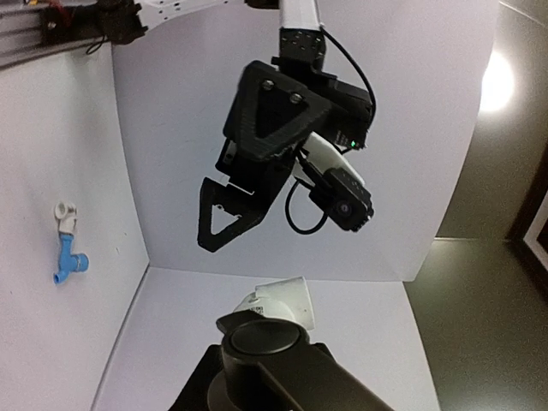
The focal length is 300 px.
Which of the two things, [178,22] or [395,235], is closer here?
[178,22]

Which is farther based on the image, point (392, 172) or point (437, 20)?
point (392, 172)

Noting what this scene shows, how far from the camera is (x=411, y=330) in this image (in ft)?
2.720

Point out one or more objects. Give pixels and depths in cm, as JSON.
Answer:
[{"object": "light blue faucet", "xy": [67, 262], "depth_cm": 46.9}, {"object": "small white fitting", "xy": [64, 211], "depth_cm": 46.0}]

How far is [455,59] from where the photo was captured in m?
0.577

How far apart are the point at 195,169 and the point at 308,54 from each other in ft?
1.799

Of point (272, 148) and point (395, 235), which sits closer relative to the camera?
point (272, 148)

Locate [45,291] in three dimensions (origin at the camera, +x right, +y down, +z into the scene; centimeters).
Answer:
(-41.0, 15.7, 42.3)

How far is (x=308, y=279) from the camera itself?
1.014 metres

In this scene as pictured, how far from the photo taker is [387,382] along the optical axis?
2.243ft

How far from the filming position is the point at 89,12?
375mm

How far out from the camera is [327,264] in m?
0.971

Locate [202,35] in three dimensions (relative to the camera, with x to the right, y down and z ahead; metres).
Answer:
(-0.149, -0.392, 0.589)

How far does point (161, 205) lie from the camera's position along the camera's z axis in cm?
85.3

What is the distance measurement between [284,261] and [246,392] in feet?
3.045

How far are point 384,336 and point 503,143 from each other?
106.0cm

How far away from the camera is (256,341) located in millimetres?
59

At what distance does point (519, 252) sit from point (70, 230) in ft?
6.508
